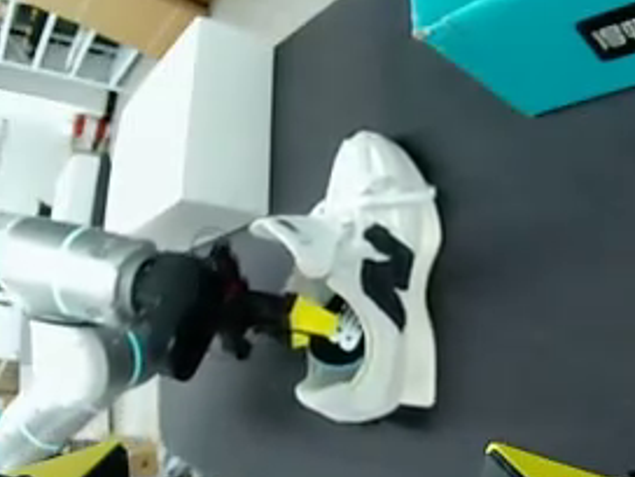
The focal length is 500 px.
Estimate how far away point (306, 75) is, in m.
0.67
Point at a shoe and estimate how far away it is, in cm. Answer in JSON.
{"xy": [365, 251], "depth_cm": 43.1}
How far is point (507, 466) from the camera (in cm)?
9.2
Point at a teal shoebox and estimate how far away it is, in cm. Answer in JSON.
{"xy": [563, 17], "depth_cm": 25.2}
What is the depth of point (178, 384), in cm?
89.4
